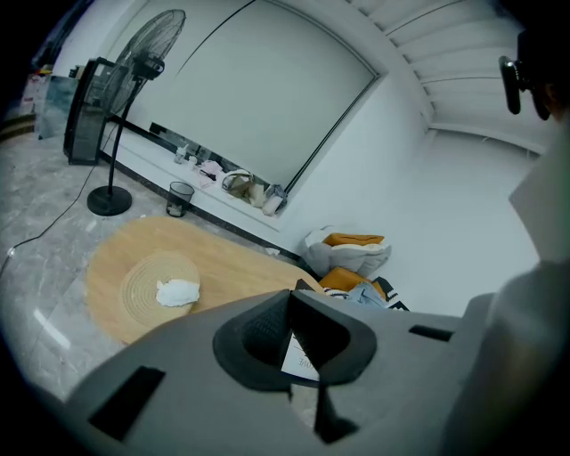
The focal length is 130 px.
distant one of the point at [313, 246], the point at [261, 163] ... The point at [261, 163]
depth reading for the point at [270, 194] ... 139 centimeters
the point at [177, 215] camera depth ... 105 centimeters
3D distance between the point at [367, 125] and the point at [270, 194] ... 125 centimeters
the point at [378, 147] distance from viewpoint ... 118 centimeters
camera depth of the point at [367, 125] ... 106 centimeters
